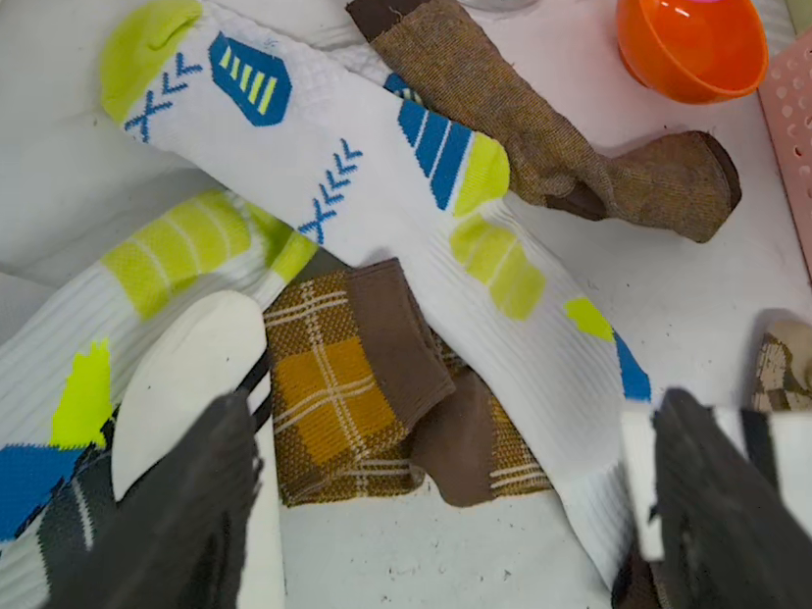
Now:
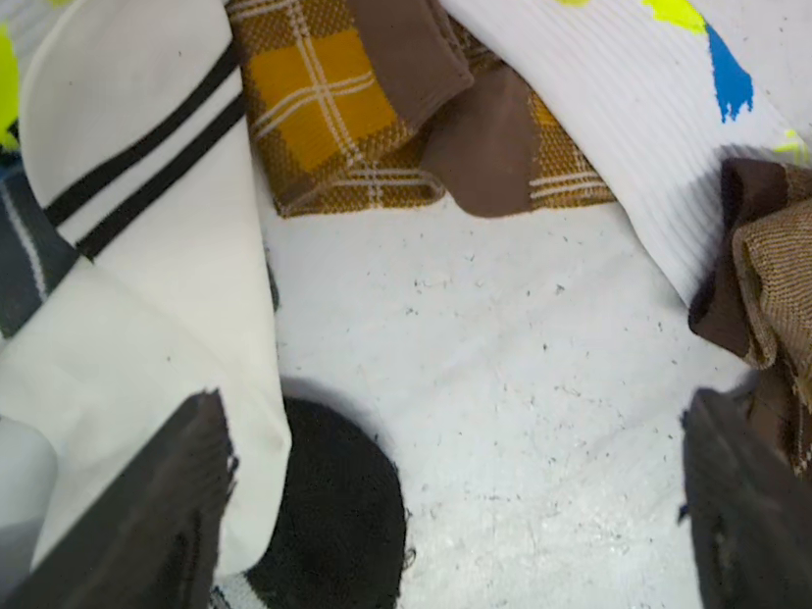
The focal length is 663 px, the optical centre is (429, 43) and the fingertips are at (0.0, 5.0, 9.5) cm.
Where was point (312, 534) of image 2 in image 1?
out of view
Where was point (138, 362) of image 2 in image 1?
out of view
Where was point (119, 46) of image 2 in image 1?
[188, 355]
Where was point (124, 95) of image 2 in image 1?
[183, 396]
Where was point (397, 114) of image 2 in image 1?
[396, 415]
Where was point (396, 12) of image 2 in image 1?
[395, 327]
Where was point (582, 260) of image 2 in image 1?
[524, 546]
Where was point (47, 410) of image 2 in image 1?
out of view
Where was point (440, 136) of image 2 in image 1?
[426, 434]
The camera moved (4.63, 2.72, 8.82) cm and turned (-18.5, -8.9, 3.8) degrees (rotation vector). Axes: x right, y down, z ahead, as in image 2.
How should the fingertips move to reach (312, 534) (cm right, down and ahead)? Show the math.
In image 1: out of view, so can't triangulate
Depth ≈ 19.6 cm
Right of the camera ≈ -3.5 cm
Down from the camera ≈ 13.6 cm
Offset = (right, down, depth) - fingertips = (-3.5, 13.6, 19.6) - (0.0, 5.0, 9.5) = (-3.5, 8.6, 10.1) cm
Would the fingertips close on that exact spot? no
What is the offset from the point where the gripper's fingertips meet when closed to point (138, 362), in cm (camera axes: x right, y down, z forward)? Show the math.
In image 1: out of view, so can't triangulate
Depth ≈ 18.8 cm
Right of the camera ≈ -8.3 cm
Down from the camera ≈ 8.5 cm
Offset = (right, down, depth) - fingertips = (-8.3, 8.5, 18.8) - (0.0, 5.0, 9.5) = (-8.3, 3.5, 9.3) cm
Would the fingertips close on that exact spot? no
